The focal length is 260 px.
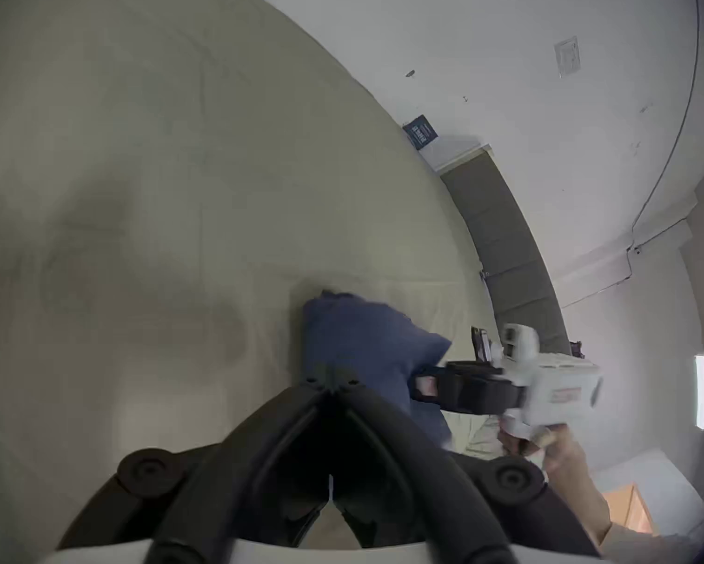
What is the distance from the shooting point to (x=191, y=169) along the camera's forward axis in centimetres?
15.4

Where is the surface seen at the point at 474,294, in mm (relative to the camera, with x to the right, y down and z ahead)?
(416, 48, 839)

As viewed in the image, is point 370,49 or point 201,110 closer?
point 201,110

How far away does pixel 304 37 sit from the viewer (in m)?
0.529

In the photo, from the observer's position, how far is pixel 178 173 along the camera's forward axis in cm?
14.5

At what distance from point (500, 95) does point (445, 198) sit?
62.1cm

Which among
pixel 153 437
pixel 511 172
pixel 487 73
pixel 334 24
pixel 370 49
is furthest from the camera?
pixel 511 172

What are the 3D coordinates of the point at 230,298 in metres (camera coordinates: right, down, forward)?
(-0.078, 0.012, 0.159)

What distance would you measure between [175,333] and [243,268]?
6.8 cm

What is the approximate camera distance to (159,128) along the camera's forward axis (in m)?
0.135

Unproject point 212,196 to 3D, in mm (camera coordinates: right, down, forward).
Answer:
(-101, -60, 166)

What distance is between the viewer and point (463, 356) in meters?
0.575

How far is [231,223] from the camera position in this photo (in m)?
0.175

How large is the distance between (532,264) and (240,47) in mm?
1177

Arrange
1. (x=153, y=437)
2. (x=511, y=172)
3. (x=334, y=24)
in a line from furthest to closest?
(x=511, y=172)
(x=334, y=24)
(x=153, y=437)

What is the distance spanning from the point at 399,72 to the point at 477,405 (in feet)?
3.621

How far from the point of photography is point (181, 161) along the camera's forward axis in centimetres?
14.8

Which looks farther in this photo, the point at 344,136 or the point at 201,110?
the point at 344,136

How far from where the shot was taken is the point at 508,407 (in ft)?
0.718

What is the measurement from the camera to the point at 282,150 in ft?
0.828

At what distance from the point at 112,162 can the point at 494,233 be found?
4.072ft

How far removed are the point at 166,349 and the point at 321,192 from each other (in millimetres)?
230

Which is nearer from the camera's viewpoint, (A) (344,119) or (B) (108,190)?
(B) (108,190)
